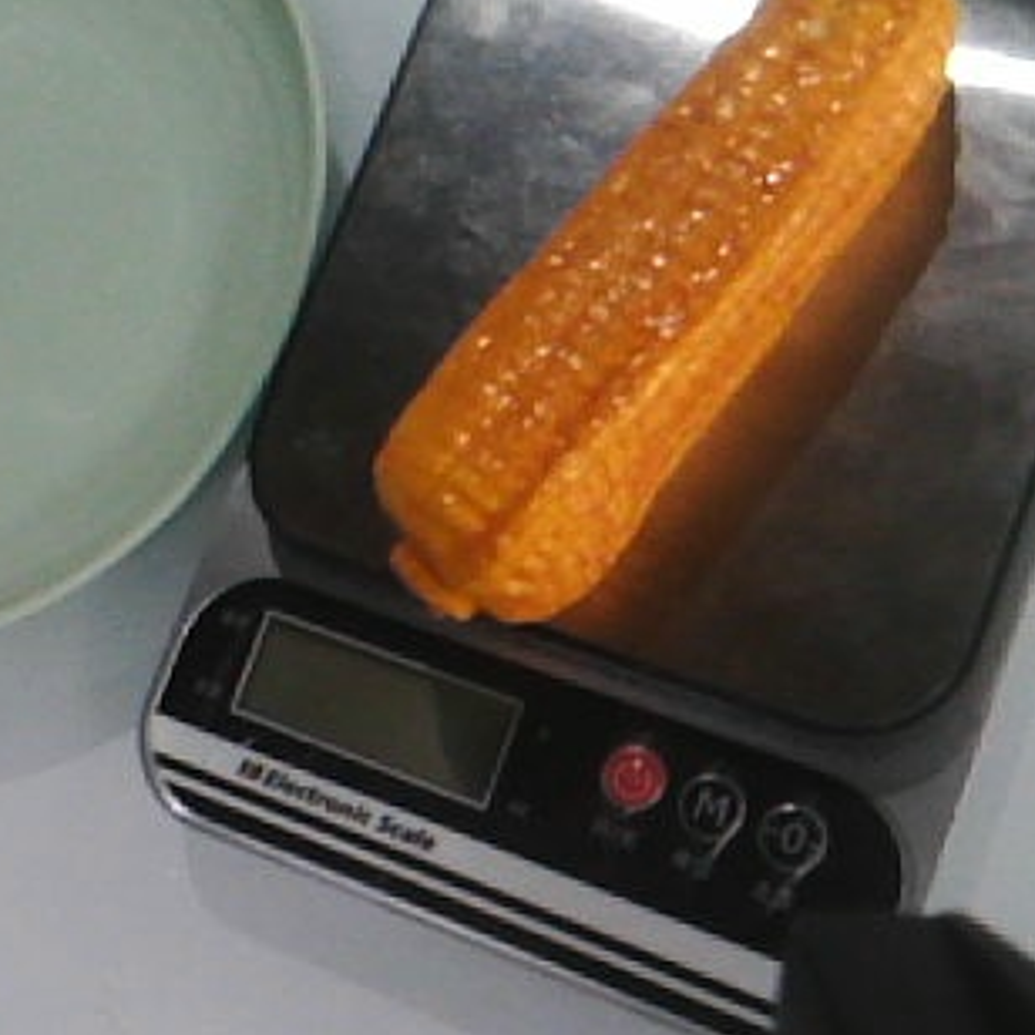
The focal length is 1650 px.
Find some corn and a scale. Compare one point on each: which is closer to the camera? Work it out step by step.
Corn: at (542, 438), depth ≈ 26.4 cm
Scale: at (616, 791), depth ≈ 30.2 cm
Compare the depths: 26.4 < 30.2
Answer: corn
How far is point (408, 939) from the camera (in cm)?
33.2
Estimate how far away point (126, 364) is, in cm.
36.3
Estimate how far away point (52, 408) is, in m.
0.37
